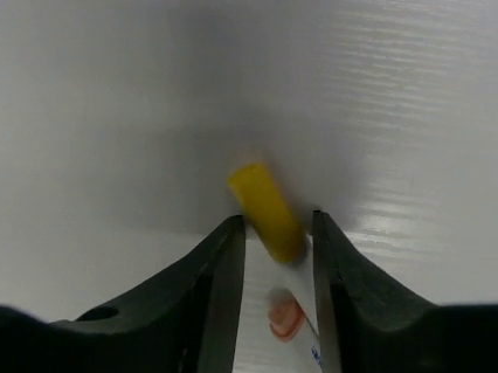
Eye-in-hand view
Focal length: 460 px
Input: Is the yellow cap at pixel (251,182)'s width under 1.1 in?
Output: yes
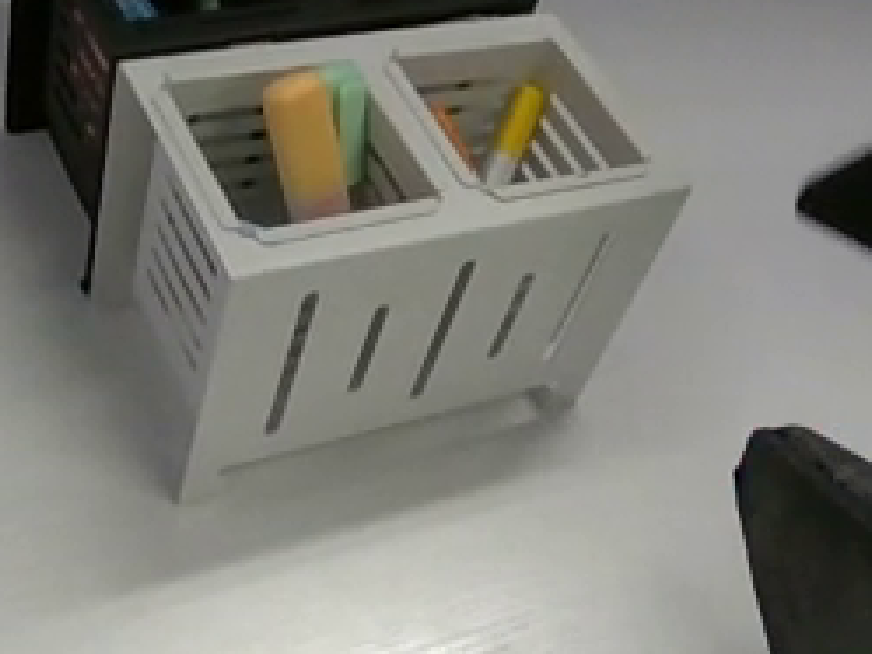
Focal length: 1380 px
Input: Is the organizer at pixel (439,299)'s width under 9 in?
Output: yes
